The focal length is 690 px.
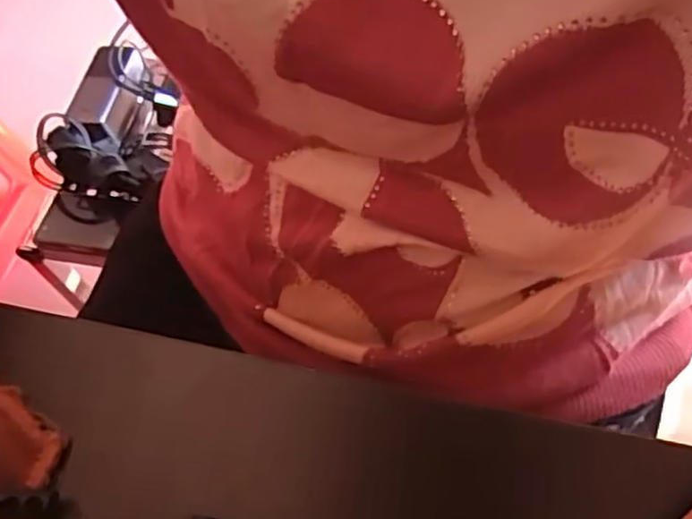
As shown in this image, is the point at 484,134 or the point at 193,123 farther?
the point at 193,123

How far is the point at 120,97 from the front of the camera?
2.985 ft

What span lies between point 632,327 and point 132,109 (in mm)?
746

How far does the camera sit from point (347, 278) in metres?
0.34

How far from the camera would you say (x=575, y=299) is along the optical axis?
33.1 cm

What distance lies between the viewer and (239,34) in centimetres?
26.3

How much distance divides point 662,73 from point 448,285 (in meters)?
0.14

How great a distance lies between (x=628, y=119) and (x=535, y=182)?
4.7 cm

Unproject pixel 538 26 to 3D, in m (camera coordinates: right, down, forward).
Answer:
(0.060, -0.072, 0.214)

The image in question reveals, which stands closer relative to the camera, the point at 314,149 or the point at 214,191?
the point at 314,149

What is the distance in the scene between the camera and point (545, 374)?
34.8 centimetres

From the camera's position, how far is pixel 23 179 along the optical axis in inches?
42.99

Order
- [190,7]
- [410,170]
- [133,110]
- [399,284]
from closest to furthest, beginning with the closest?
[190,7], [410,170], [399,284], [133,110]

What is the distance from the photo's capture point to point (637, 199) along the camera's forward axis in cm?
24.4

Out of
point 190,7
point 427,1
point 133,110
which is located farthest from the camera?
point 133,110

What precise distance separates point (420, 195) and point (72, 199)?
0.68 metres

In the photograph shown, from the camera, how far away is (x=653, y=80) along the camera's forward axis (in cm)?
22.0

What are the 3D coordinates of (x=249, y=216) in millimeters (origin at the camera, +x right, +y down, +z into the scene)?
(-50, -22, 368)

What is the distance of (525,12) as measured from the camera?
216 millimetres

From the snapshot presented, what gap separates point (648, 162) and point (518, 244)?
6.7 cm

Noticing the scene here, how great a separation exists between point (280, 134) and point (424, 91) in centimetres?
10.5

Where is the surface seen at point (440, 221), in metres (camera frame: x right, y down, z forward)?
(0.043, -0.017, 0.306)
